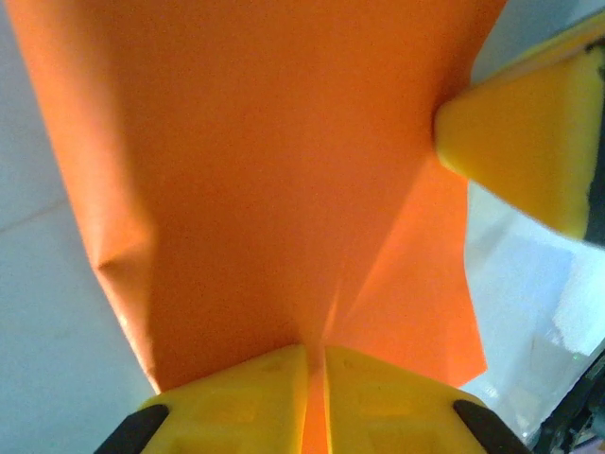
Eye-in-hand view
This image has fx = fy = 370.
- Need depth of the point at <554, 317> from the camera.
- 21.9 centimeters.
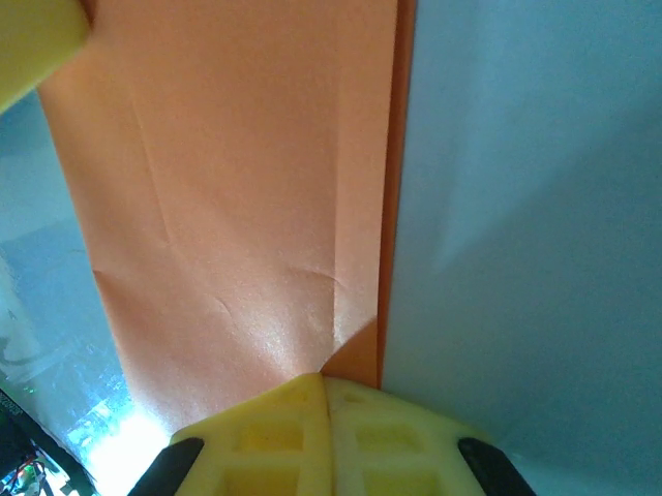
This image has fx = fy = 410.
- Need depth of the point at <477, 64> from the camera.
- 5.0 centimeters.
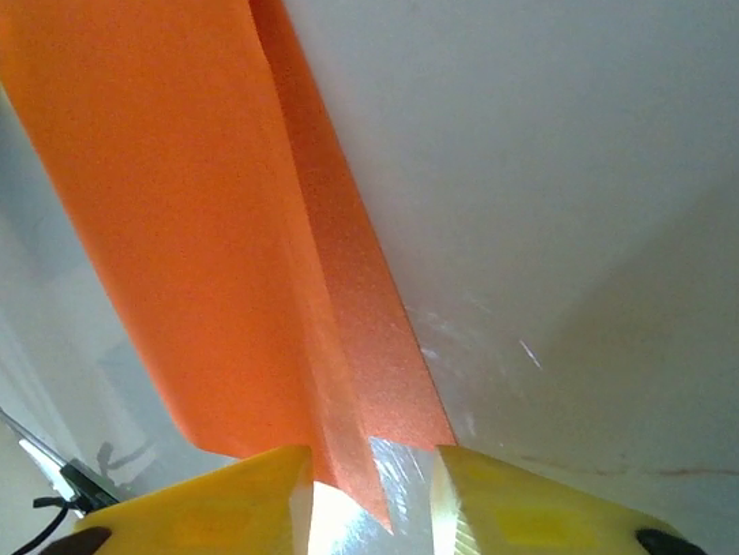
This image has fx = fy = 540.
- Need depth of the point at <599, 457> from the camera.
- 7.7 centimeters.
